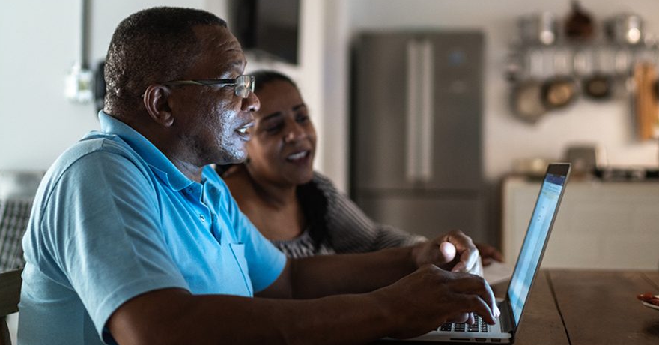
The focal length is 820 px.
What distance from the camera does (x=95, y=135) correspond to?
3.80 ft

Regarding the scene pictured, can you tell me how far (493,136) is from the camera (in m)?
5.25

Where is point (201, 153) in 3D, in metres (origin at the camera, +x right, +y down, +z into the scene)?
(-0.19, -0.03, 1.24)

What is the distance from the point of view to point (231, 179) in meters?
2.08

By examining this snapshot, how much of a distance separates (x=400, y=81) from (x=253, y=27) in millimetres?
2150

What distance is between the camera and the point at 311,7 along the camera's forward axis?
408cm

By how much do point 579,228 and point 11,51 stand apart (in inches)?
108

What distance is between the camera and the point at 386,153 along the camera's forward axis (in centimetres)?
493

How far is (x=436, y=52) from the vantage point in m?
4.84

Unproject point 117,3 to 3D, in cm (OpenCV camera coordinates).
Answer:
(-68, -55, 265)

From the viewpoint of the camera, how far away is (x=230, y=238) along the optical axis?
138cm

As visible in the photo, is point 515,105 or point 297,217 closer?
point 297,217

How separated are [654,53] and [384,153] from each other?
1836mm

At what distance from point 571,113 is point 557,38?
19.0 inches

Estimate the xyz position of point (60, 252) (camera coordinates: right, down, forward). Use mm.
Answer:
(-328, 97, 1009)

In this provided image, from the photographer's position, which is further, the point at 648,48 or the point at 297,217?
the point at 648,48

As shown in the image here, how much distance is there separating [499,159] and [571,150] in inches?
18.1

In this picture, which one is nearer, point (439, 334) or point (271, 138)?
point (439, 334)

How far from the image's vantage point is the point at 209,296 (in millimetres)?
956

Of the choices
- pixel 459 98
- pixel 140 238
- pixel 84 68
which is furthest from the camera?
pixel 459 98

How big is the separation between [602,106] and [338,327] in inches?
179

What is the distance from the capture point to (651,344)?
118cm

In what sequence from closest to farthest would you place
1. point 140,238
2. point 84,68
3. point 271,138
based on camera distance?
point 140,238
point 271,138
point 84,68
